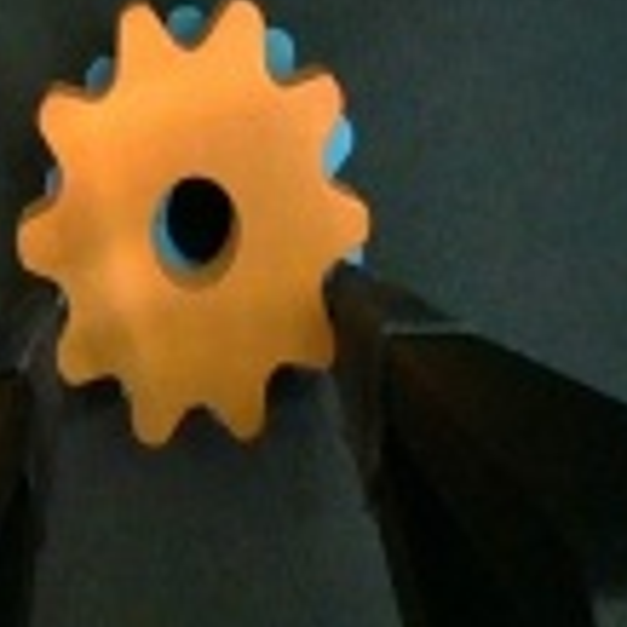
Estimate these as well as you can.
Let me check the distance from the spot at pixel (152,612) to the spot at pixel (100,342). In centimeters, please.
Answer: 5.2 centimetres
Quick one: depth of the spot at pixel (100,342) in centimeters?
Answer: 13.3 centimetres
Find the distance between the spot at pixel (278,417) and the camera. In centimeters, please.
Answer: 16.7 centimetres
How far away does the spot at pixel (66,497) sit from the point where this was shot in centimeters?
Answer: 16.1 centimetres
need distance the spot at pixel (336,497) to the spot at pixel (48,612)
In centimeters, please.
Answer: 5.5 centimetres
I'd like the distance from the camera to the spot at pixel (388,112). In centimeters, please.
Answer: 16.4 centimetres
